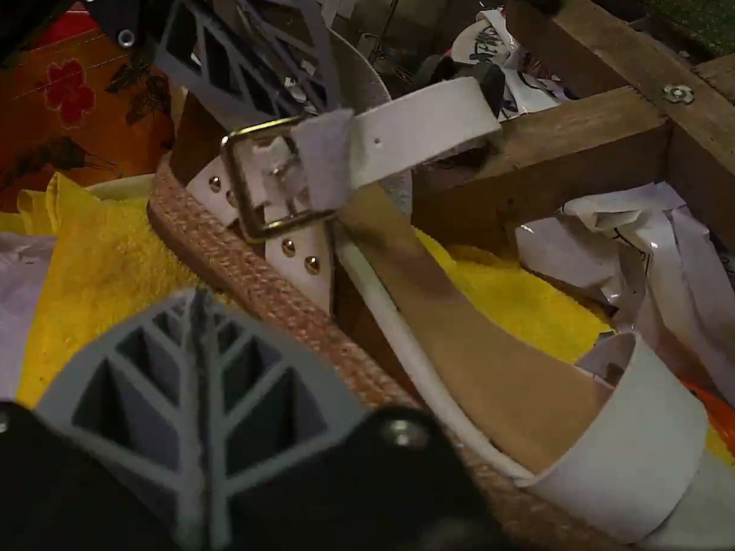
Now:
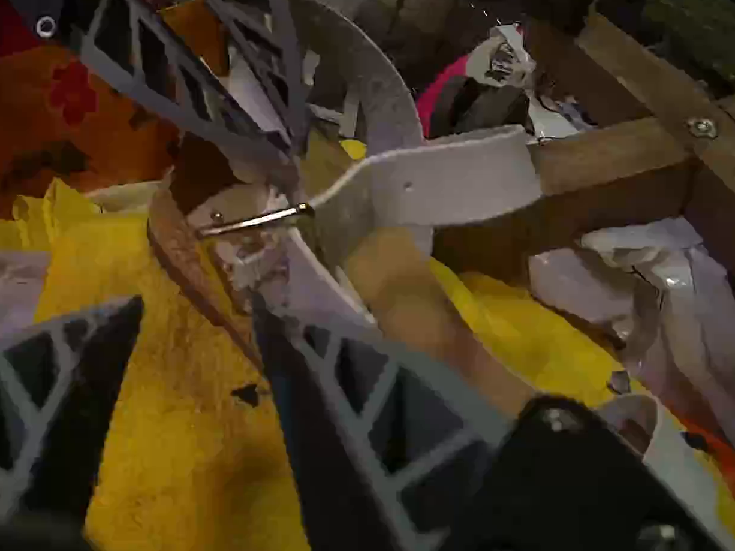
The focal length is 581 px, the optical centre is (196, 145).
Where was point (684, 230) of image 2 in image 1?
[666, 193]
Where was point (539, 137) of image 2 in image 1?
[519, 113]
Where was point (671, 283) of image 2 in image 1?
[655, 246]
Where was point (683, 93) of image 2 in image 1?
[659, 62]
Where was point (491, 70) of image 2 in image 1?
[476, 53]
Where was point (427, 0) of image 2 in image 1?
out of view
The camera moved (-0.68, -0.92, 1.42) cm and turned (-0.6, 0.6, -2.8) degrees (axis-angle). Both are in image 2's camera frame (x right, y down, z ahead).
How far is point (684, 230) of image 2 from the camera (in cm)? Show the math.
Same point in image 1: (666, 193)
Lens distortion: too large to triangulate
Depth ≈ 26.2 cm
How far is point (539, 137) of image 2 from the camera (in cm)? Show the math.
Same point in image 1: (519, 113)
Lens distortion: too large to triangulate
Depth ≈ 33.0 cm
